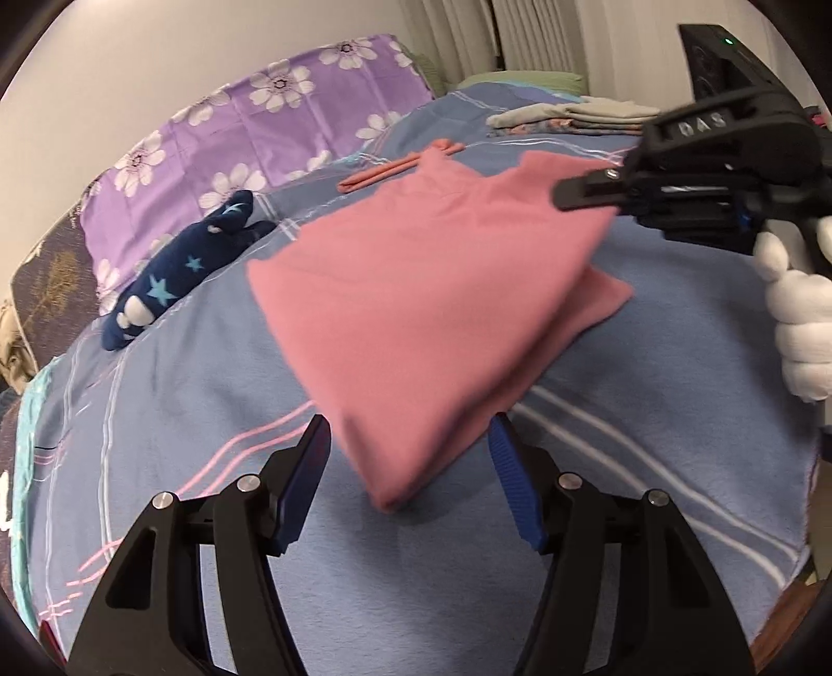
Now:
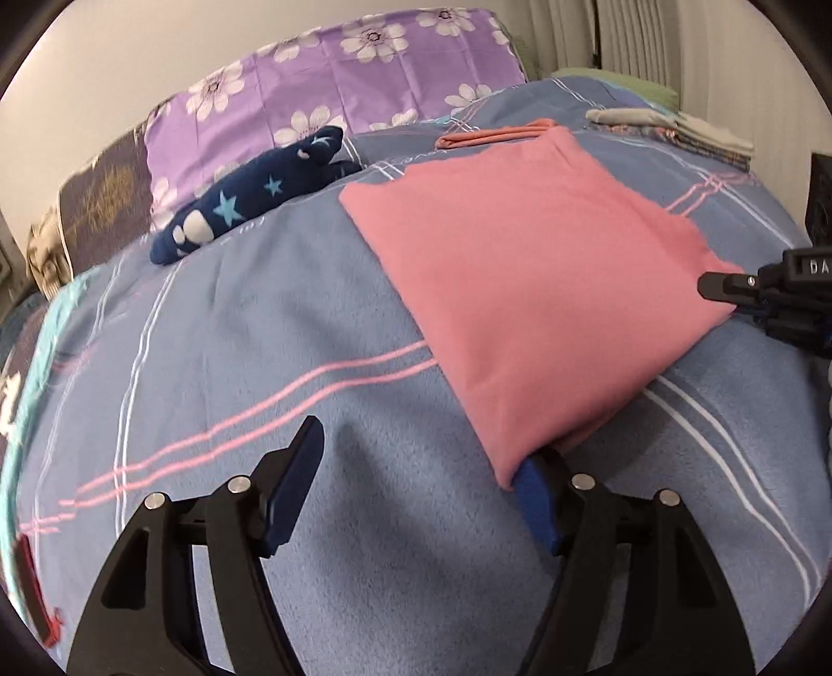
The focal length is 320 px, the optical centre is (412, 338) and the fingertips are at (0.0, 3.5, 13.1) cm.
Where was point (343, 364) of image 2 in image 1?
[252, 432]
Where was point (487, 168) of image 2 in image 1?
[372, 211]
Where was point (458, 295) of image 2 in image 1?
[340, 348]
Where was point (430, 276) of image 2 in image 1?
[318, 336]
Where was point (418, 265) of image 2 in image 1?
[308, 327]
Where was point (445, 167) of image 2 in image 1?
[335, 219]
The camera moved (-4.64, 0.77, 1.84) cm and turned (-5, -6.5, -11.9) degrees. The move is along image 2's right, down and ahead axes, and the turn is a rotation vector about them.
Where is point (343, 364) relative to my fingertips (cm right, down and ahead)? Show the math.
Match in image 1: (252, 432)
Lens distortion: too large to triangulate
Estimated depth ≈ 15.9 cm
Right of the camera = (x − centre x) × depth ÷ focal length = (343 − 412) × 15.9 ÷ 320 = -3.4 cm
Down from the camera = (y − centre y) × depth ÷ focal length = (364 − 338) × 15.9 ÷ 320 = 1.3 cm
Offset = (right, down, depth) − fingertips = (-3.4, 1.3, 15.9) − (0.0, 3.5, 13.1) = (-3.4, -2.2, 2.8) cm
Between the fingers? no
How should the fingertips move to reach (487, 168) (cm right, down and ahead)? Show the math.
Match in image 1: (372, 211)
Lens distortion: too large to triangulate
Estimated depth ≈ 24.9 cm
Right of the camera ≈ 6.6 cm
Down from the camera ≈ -15.1 cm
Offset = (right, down, depth) − fingertips = (6.6, -15.1, 24.9) − (0.0, 3.5, 13.1) = (6.6, -18.6, 11.8) cm
Between the fingers? no
